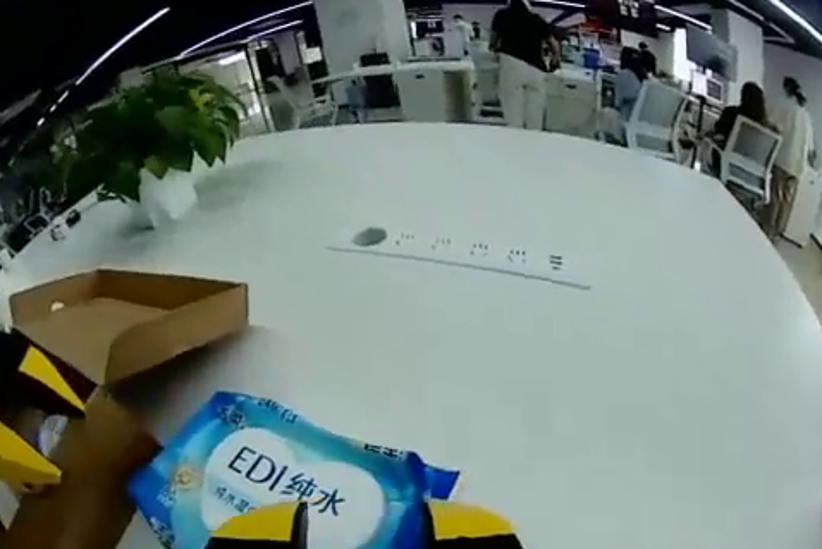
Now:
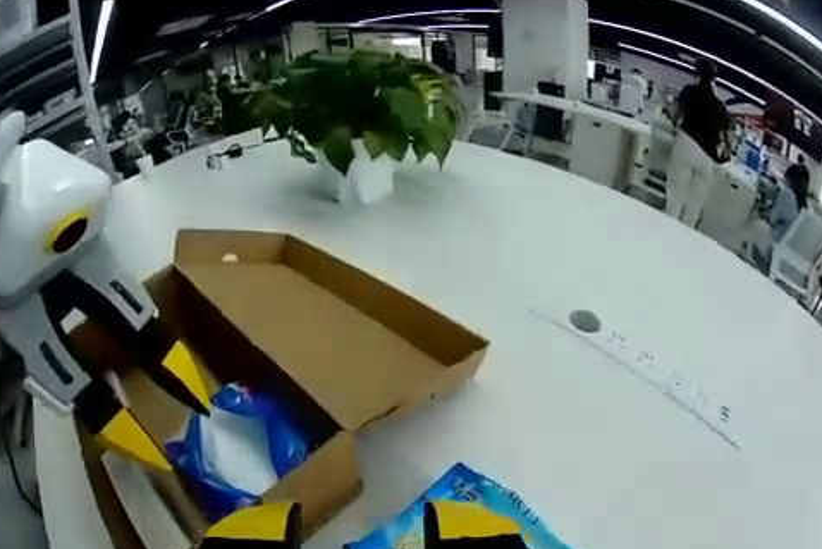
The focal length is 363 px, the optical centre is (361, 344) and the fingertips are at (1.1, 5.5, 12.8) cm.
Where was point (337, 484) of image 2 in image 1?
[121, 440]
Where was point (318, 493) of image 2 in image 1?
[109, 451]
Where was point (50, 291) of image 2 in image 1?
out of view
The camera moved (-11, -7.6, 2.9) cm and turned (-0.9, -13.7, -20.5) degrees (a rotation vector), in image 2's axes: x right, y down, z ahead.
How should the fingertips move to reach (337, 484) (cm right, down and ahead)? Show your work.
In image 1: (121, 440)
Lens distortion: significant, but it mostly cancels in the depth
With the camera's turn undone = (121, 440) rotated by (0.9, 13.7, 20.5) degrees = (215, 358)
Disparity in y = 358 - 484 = -126 px
Pixels from centre = 358 - 344 = 14 px
Depth = (focal length * move down - pixels from centre * move ahead) / disparity = (363 * (-7.6) - 14 * 2.9) / (-126) = (-2758.8 - 40.6) / (-126) = -2799.4 / (-126) = 22.2 cm
Right of the camera ~ -1.5 cm
Down from the camera ~ 9.0 cm
Offset = (right, down, depth) - fingertips = (-1.5, 9.0, 22.2) - (1.1, 5.5, 12.8) = (-2.6, 3.5, 9.4) cm
If I closed now, would that point be between the fingertips? no
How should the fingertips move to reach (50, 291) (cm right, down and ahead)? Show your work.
In image 1: out of view, so can't triangulate
Depth ~ 14.7 cm
Right of the camera ~ -17.5 cm
Down from the camera ~ -3.0 cm
Offset = (right, down, depth) - fingertips = (-17.5, -3.0, 14.7) - (1.1, 5.5, 12.8) = (-18.6, -8.5, 1.9) cm
If I closed now, would that point be between the fingertips? no
